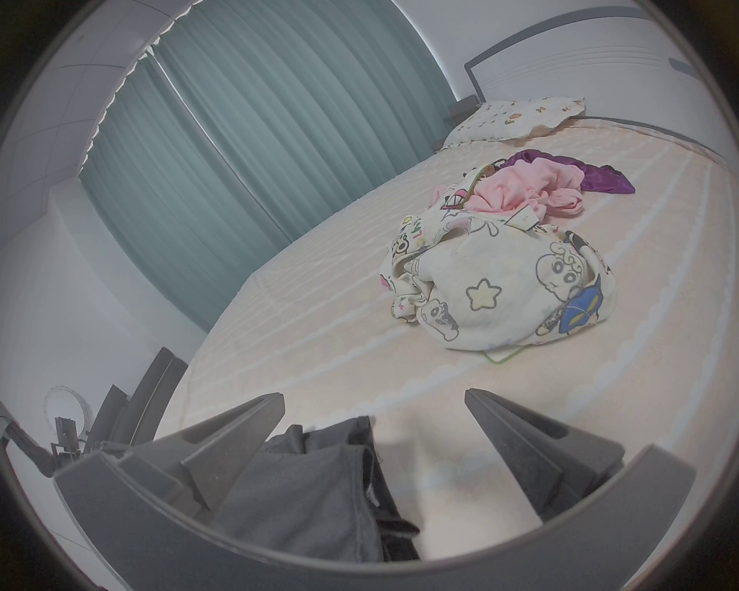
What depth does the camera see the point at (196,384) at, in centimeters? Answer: around 47.1 centimeters
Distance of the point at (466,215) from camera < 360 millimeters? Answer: yes
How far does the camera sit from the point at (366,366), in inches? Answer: around 8.7 inches
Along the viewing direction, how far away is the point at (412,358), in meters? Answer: around 0.198 meters
